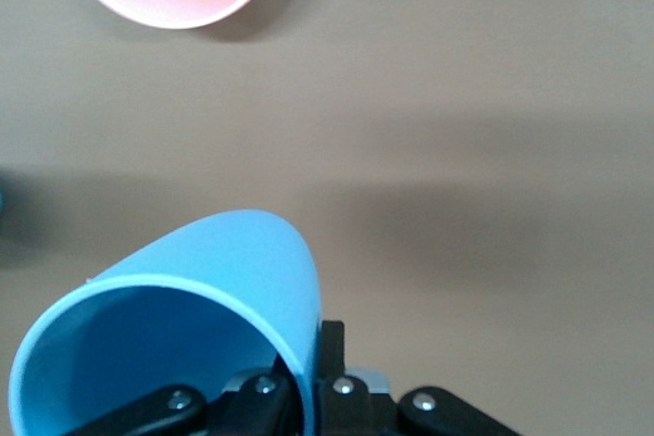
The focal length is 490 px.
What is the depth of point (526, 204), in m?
0.372
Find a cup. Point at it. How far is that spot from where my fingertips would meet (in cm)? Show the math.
Where the fingertips would meet: pixel (318, 351), depth: about 16.4 cm
Cup: pixel (216, 298), depth: about 11.8 cm
Forward = object depth - fingertip depth = 11.8 - 16.4 = -4.6 cm
Right of the fingertips: about -2.1 cm
Down from the fingertips: about -3.0 cm
Distance = sqrt(forward^2 + right^2 + down^2) = sqrt((-4.6)^2 + (-2.1)^2 + (-3.0)^2) = 5.9 cm
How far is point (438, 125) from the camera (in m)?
0.358
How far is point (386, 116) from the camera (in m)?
0.357
